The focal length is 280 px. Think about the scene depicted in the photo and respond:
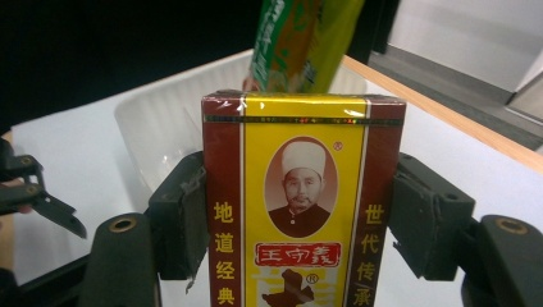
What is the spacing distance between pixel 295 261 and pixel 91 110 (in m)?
0.457

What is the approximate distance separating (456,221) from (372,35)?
1.417m

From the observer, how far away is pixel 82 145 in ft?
1.239

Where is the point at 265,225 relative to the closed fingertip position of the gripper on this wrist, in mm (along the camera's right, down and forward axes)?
(-10, 16, -25)

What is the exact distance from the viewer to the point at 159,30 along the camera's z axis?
1.157 meters

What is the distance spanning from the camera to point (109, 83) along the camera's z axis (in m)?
1.179

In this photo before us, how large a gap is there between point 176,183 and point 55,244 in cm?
28.5

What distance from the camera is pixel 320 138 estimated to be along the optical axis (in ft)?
0.264

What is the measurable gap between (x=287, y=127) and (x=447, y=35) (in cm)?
180.0

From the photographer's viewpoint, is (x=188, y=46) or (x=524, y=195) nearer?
(x=524, y=195)

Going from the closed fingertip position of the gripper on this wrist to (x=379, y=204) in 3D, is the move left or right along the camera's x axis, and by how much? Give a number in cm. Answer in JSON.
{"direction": "right", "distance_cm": 2.5}

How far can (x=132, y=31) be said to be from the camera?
1103mm

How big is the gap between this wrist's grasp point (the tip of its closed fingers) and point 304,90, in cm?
12.6

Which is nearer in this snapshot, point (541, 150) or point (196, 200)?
point (196, 200)

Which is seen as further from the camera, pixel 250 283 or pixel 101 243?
pixel 250 283

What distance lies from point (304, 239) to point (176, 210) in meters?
0.042

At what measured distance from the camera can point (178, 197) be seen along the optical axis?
68 mm

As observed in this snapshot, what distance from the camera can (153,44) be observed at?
3.869 feet

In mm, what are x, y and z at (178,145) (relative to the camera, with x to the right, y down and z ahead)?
(-114, -10, 345)

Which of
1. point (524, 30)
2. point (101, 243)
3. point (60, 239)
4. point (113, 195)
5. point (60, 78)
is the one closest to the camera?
point (101, 243)

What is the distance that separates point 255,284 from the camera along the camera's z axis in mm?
93

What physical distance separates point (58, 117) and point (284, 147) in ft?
1.571

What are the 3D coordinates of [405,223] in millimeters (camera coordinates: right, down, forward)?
(39, 20, 79)

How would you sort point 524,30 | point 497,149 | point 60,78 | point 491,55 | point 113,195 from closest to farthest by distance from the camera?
point 113,195 < point 497,149 < point 60,78 < point 524,30 < point 491,55

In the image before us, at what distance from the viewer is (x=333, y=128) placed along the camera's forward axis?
0.079 m

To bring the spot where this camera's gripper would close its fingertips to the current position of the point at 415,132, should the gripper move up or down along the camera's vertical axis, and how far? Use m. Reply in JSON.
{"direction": "up", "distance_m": 0.034}

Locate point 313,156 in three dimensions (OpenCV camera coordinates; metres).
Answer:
(0.012, 0.001, 0.082)
